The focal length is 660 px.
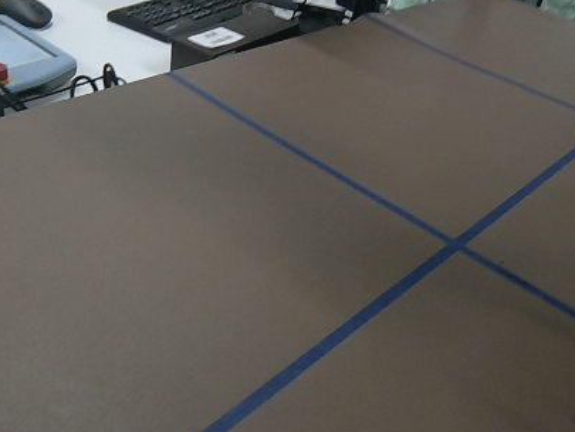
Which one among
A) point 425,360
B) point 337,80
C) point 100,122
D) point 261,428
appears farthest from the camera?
point 337,80

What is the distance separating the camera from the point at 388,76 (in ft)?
2.448

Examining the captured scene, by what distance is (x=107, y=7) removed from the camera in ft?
3.377

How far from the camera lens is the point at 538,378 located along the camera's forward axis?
0.443 meters

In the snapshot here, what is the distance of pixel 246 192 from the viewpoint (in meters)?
0.554

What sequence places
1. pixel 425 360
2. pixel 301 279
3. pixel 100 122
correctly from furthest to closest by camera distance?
pixel 100 122, pixel 301 279, pixel 425 360

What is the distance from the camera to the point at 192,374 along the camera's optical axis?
41.2cm

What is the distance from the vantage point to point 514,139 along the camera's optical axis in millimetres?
670

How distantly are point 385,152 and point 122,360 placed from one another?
325 mm

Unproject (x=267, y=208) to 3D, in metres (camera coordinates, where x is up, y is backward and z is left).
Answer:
(0.007, -0.542, 0.016)

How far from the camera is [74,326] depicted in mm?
428

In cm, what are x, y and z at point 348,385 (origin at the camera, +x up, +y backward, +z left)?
(-10.6, -42.0, -3.8)

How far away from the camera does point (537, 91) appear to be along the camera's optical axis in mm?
756

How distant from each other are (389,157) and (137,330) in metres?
0.299

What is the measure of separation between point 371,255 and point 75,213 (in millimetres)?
231

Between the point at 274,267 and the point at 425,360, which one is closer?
the point at 425,360

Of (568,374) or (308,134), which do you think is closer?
(568,374)

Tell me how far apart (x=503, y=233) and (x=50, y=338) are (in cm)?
36.0

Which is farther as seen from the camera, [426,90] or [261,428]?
[426,90]

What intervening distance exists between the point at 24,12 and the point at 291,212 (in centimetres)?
62.2

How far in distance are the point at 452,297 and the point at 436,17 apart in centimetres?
52.7

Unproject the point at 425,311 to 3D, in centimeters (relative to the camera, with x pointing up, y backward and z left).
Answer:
(-6.8, -47.5, -9.7)

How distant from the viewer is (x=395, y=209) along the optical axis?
0.563 meters
